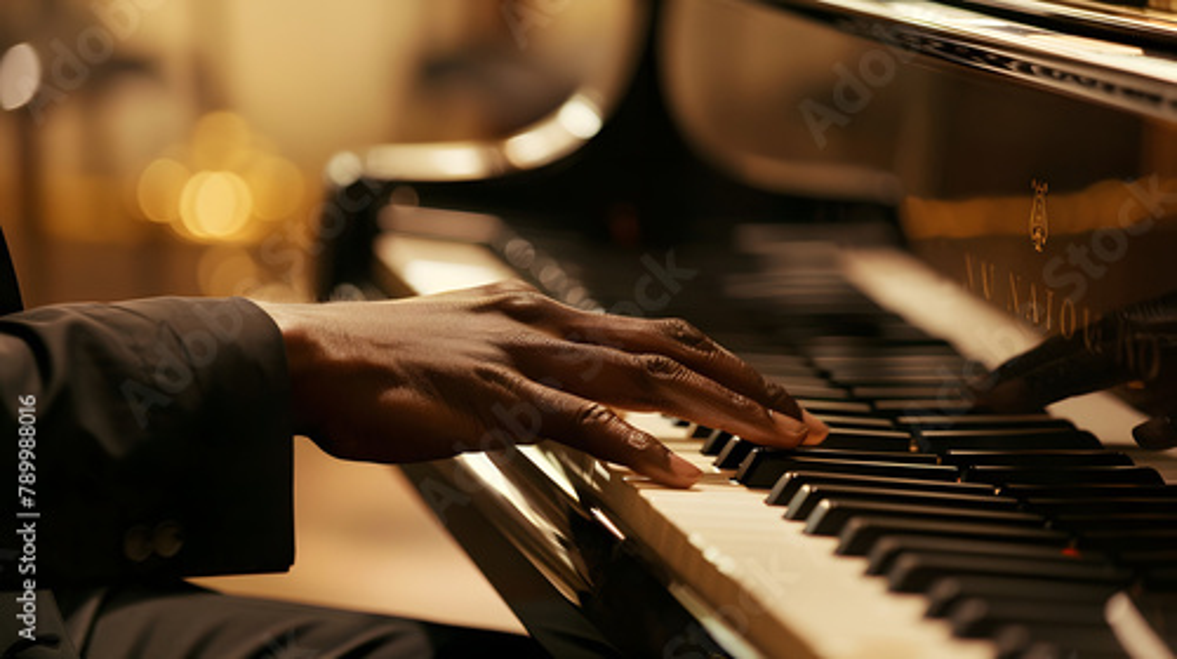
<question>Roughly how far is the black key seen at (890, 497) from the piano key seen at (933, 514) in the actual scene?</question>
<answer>~2.2 cm</answer>
